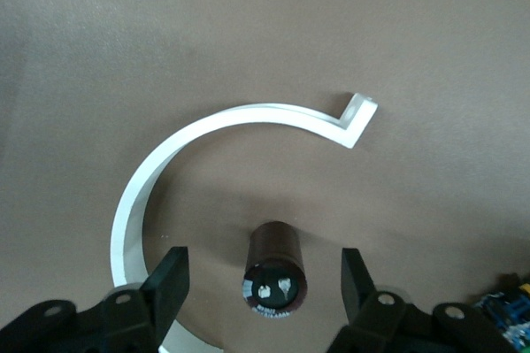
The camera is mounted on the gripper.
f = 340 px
Should a hand pushing the white curved clip seen at [157, 160] toward the gripper rest on its left side, camera's view?
Yes.
Facing the camera, which way do I nudge the white curved clip seen at [157, 160] so it gets nearer the capacitor seen at [275, 274], my right or left?
Left.
